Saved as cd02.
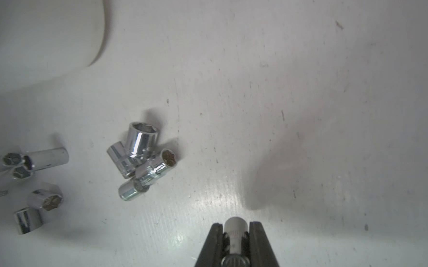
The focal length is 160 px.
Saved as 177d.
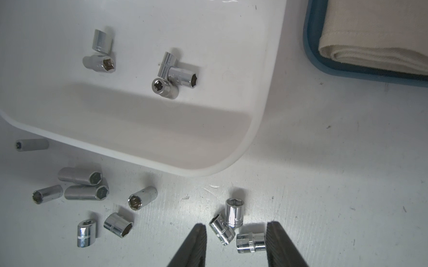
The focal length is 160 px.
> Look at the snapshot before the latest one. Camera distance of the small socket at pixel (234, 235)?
7.9 cm
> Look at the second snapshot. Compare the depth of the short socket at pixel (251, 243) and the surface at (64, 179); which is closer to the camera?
the short socket at pixel (251, 243)
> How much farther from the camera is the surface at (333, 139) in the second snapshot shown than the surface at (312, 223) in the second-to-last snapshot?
5.3 cm
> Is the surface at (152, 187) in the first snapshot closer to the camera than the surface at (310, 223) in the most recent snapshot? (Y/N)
Y
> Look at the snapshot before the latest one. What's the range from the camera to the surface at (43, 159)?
14.6 cm
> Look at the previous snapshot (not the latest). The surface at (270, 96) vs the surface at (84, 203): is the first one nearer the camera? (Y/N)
Y
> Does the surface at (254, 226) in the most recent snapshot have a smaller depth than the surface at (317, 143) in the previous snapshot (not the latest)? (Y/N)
N
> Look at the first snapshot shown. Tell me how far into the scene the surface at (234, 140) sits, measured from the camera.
10.6 cm
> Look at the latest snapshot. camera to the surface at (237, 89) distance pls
16.5 cm
